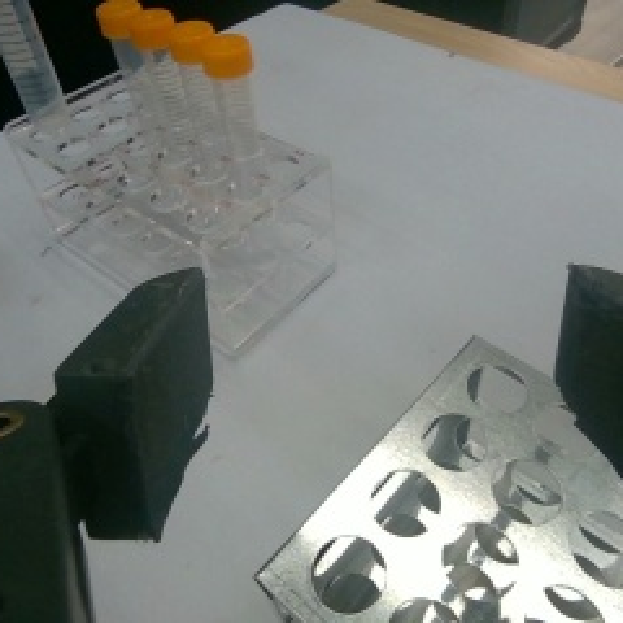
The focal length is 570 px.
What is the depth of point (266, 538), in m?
0.218
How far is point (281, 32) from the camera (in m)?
0.530
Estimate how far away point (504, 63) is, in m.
0.514
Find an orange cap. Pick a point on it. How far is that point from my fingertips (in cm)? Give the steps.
Where the fingertips would meet: pixel (389, 344), depth ≈ 11.2 cm
Orange cap: pixel (229, 53), depth ≈ 23.0 cm
Forward = object depth - fingertip depth = 23.0 - 11.2 = 11.8 cm
Right of the fingertips ≈ -5.6 cm
Down from the fingertips ≈ -11.2 cm
Straight-line distance = sqrt(forward^2 + right^2 + down^2) = sqrt(11.8^2 + (-5.6)^2 + (-11.2)^2) = 17.2 cm
